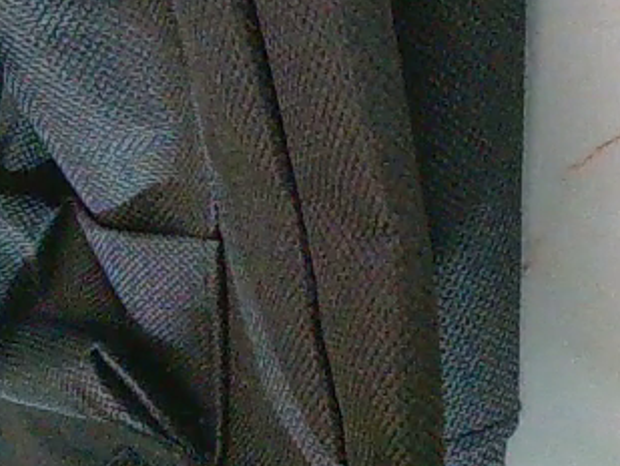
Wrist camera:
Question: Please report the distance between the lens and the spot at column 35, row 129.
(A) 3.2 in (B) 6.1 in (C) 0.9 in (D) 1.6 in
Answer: B

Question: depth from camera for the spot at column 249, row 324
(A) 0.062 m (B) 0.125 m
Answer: B

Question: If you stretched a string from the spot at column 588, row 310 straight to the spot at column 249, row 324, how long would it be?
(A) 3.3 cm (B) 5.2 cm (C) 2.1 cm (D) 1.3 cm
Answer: B

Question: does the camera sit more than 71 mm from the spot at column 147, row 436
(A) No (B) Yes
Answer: B

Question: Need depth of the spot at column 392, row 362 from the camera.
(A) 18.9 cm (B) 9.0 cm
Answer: B

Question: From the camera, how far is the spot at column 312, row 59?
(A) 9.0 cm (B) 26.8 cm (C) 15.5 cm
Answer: A

